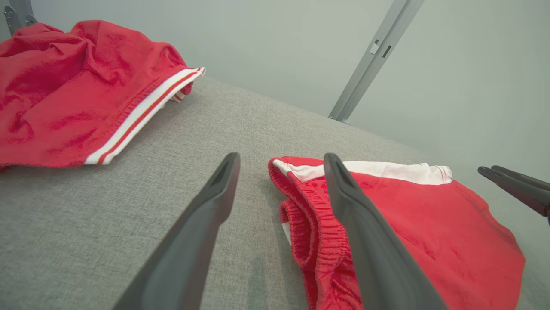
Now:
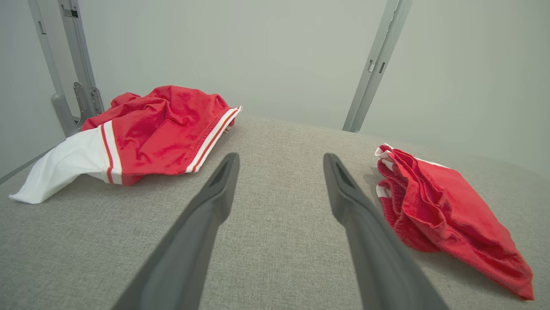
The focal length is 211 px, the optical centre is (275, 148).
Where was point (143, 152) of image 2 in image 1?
[26, 119]
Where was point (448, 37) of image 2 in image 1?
[469, 29]
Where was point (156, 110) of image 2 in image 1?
[64, 54]
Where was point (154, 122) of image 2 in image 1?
[59, 73]
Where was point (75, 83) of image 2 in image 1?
[7, 8]
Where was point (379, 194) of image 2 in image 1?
hidden
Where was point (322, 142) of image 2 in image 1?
[308, 134]
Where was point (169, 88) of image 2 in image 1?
[97, 25]
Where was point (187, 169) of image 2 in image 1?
[89, 159]
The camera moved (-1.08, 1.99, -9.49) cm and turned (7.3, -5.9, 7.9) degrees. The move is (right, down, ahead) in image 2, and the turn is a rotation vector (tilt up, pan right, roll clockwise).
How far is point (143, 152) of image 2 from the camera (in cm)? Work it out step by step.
In image 1: (26, 119)
Lens distortion: too large to triangulate
Depth ≈ 27.2 cm
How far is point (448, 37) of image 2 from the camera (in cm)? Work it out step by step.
In image 1: (469, 29)
Lens distortion: too large to triangulate
Depth ≈ 53.0 cm
